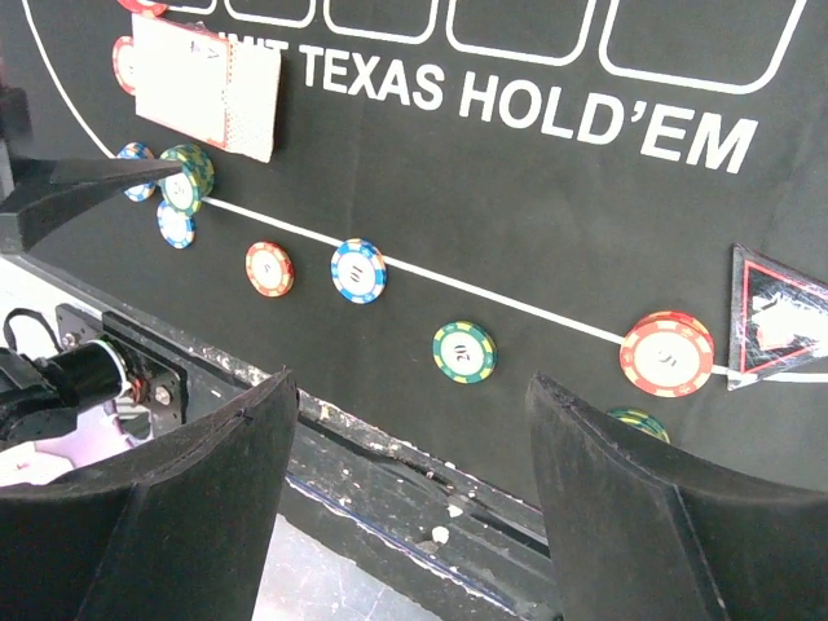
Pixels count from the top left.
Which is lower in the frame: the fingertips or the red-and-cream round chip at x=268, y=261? the fingertips
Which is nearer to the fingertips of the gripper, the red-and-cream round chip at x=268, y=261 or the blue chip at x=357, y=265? the blue chip
